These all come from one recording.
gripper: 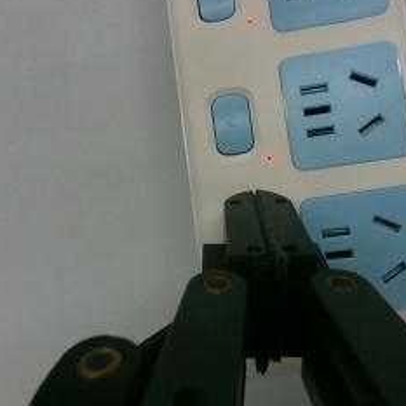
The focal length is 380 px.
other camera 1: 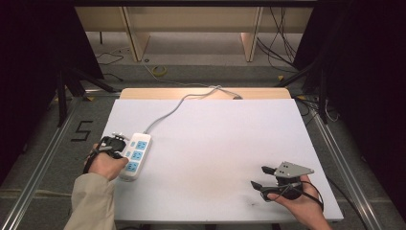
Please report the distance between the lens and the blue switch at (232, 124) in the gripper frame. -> 0.113 m.
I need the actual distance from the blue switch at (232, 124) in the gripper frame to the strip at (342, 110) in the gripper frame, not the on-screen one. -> 0.032 m.
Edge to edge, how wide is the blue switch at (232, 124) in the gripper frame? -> 0.011 m.
